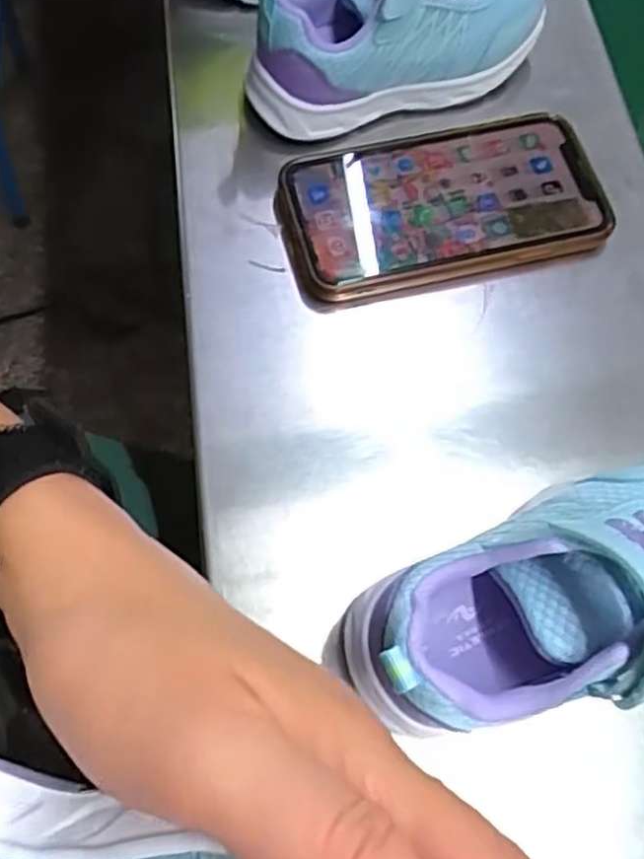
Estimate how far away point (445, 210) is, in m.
0.36
